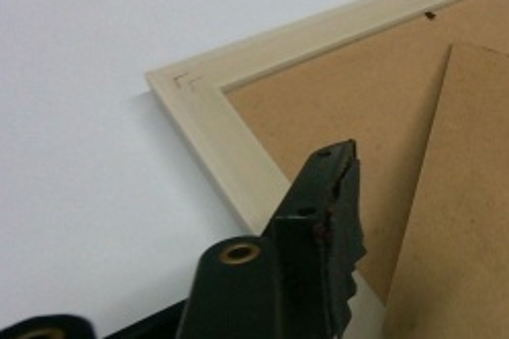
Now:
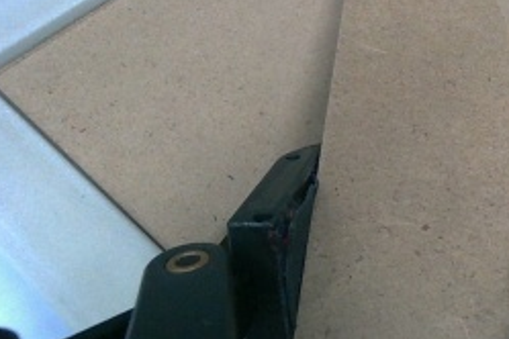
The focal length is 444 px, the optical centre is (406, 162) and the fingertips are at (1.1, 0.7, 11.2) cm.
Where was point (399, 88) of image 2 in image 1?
[466, 150]
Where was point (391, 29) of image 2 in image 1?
[465, 117]
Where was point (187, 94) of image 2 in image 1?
[334, 126]
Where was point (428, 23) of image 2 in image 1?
[488, 116]
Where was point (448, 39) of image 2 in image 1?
[499, 127]
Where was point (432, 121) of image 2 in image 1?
[483, 169]
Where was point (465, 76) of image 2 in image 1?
[507, 149]
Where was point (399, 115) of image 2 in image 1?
[465, 163]
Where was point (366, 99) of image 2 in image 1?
[447, 153]
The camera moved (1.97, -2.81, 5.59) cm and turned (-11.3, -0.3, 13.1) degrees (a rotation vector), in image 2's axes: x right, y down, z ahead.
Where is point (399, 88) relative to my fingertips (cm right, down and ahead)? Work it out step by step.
Match in image 1: (466, 150)
Lens distortion: small
With the camera's turn undone = (466, 150) rotated by (11.3, 0.3, -13.1) degrees = (455, 47)
Shift in x = 455 − 399 = 56 px
Pixels from centre = 455 − 406 = 49 px
Depth = (focal length × move right − pixels from centre × move ahead) / shift = (444 × 1.97 − 49 × 5.59) / 56 = (874.68 − 273.91) / 56 = 600.77 / 56 = 10.7 cm
Right of the camera = (x − centre x) × depth / focal length = (399 − 406) × 10.7 / 444 = -0.2 cm
Down from the camera = (y − centre y) × depth / focal length = (88 − 162) × 10.7 / 444 = -1.8 cm
From the fingertips = (right, down, depth) − fingertips = (-0.2, -1.8, 10.7) − (1.1, 0.7, 11.2) = (-1.3, -2.5, -0.5) cm
Would closing now pinch that exact spot? no
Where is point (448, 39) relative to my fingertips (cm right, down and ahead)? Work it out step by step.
Match in image 1: (499, 127)
Lens distortion: small
With the camera's turn undone = (499, 127) rotated by (11.3, 0.3, -13.1) degrees = (484, 15)
Shift in x = 484 − 448 = 36 px
Pixels from centre = 484 − 406 = 78 px
Depth = (focal length × move right − pixels from centre × move ahead) / shift = (444 × 1.97 − 78 × 5.59) / 36 = (874.68 − 436.02) / 36 = 438.66 / 36 = 12.2 cm
Right of the camera = (x − centre x) × depth / focal length = (448 − 406) × 12.2 / 444 = 1.2 cm
Down from the camera = (y − centre y) × depth / focal length = (39 − 162) × 12.2 / 444 = -3.4 cm
From the fingertips = (right, down, depth) − fingertips = (1.2, -3.4, 12.2) − (1.1, 0.7, 11.2) = (0.1, -4.1, 1.0) cm
Would closing now pinch that exact spot? no
